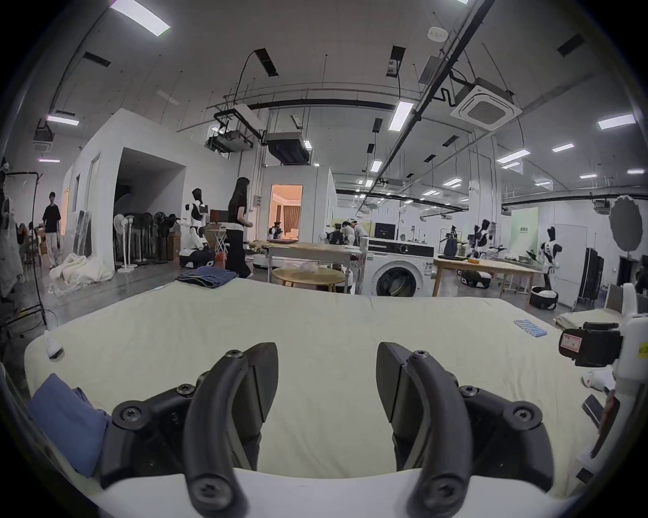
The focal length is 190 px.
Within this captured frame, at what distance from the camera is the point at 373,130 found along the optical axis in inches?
257.96

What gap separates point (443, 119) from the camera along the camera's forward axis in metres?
4.58

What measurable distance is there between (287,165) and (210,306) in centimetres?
668.3

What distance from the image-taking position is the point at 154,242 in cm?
348.1

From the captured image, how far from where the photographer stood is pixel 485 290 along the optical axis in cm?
331.3

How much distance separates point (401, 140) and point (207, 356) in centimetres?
596.7

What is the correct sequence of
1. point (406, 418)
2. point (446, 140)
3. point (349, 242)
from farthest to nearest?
point (446, 140)
point (349, 242)
point (406, 418)

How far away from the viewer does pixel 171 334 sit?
0.41 metres

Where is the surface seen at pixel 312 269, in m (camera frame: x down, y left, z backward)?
(0.108, 0.134, -2.097)

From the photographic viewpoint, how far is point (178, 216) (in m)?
3.85

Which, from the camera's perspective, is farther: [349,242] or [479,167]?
[479,167]

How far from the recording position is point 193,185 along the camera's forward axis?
4.07 m

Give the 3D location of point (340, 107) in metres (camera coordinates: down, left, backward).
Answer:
(-5.151, -0.534, -5.192)

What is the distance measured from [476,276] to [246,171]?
716.2cm

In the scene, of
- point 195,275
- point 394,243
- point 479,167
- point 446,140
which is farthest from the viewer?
point 446,140

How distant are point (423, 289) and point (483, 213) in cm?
608.2

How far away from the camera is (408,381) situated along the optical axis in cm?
7.2

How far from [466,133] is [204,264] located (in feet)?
30.25

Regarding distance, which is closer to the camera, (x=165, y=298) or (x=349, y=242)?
(x=165, y=298)

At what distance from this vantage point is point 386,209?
7.82 metres

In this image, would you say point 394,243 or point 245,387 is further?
point 394,243

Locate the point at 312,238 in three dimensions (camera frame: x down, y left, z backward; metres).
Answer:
(-0.699, 0.393, -6.494)

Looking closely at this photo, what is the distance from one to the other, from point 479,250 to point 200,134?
27.638 feet
